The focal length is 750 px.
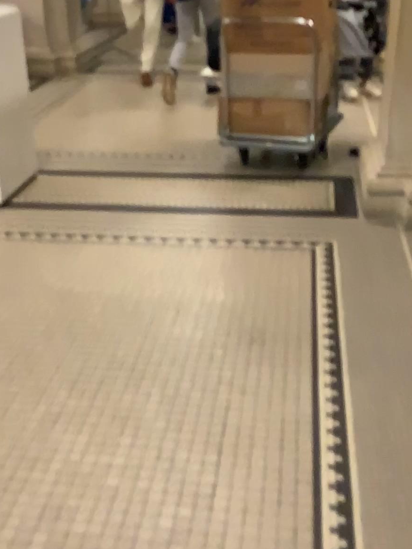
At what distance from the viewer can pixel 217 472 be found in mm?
2130

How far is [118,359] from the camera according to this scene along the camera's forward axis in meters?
2.67

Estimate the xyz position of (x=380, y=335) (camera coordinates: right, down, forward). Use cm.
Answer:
(65, 22, 281)

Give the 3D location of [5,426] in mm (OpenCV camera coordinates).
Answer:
(-626, 476, 2323)

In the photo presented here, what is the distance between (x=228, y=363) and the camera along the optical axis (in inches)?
104

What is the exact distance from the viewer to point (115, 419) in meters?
2.35

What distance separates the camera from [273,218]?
3945 millimetres

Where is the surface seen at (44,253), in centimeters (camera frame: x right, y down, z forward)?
(-77, -10, 355)

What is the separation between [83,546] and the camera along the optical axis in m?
1.88

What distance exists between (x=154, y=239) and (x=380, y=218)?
46.3 inches

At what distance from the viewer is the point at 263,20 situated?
13.8ft

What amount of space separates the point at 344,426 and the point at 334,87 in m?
2.82

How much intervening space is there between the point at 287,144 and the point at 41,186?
1.50 meters

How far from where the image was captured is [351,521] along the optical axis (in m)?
1.95

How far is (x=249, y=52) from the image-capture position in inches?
170
